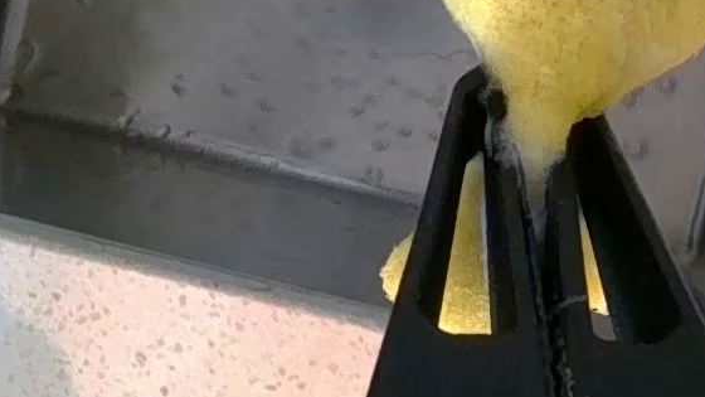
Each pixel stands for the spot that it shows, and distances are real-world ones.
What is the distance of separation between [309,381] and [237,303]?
0.136 feet

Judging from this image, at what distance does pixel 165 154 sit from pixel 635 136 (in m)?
0.303

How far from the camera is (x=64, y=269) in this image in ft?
1.117

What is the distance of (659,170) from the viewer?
48.6cm

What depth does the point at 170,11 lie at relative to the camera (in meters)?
0.540

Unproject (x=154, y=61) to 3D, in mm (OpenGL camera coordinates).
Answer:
(-129, 92, -545)

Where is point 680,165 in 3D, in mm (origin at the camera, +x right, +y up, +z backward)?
(204, 20, -482)

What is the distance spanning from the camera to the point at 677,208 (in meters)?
0.486

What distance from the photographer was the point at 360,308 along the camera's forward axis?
1.087 ft

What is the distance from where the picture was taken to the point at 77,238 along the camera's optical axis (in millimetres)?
350

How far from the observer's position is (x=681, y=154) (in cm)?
48.1

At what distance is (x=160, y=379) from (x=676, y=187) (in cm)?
32.2

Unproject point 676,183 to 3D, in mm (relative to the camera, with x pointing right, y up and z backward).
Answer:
(202, 9, -484)

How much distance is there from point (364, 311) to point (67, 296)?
0.119 m

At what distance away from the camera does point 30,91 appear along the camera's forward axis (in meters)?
0.564

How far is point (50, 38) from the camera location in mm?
558
